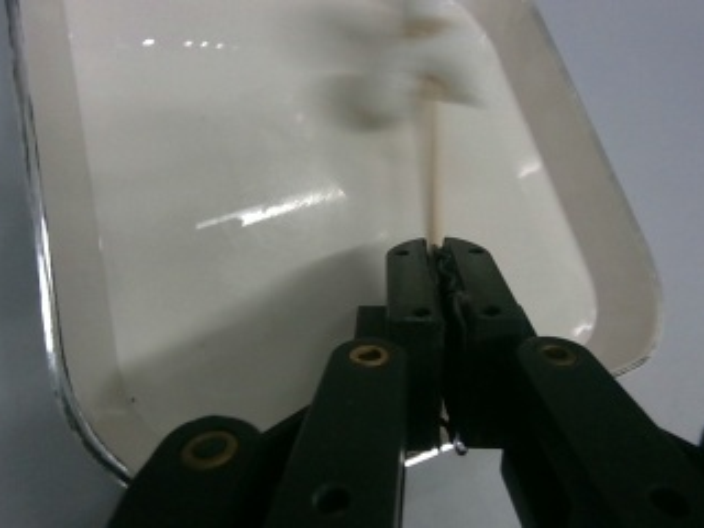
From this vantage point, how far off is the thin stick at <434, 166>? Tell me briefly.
Depth: 139 millimeters.
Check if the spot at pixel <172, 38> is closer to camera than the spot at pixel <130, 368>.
no
